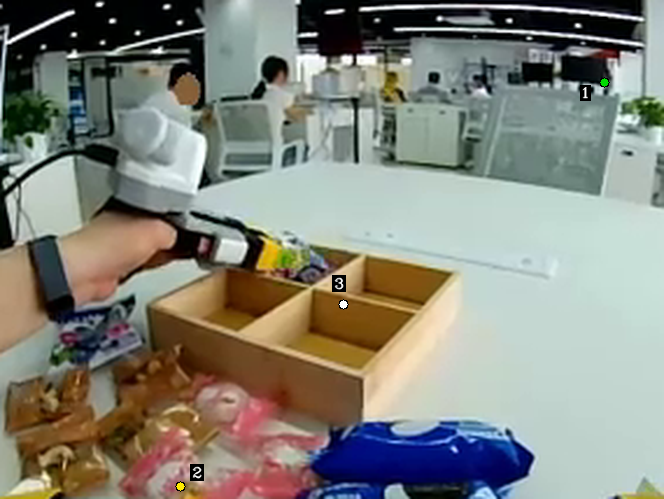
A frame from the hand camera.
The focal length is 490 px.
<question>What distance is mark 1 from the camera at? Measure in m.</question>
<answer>I'd estimate 4.916 m.</answer>
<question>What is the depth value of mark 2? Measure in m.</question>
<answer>Looks like 0.227 m.</answer>
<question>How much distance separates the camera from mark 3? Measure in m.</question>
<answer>It's 0.403 m away.</answer>
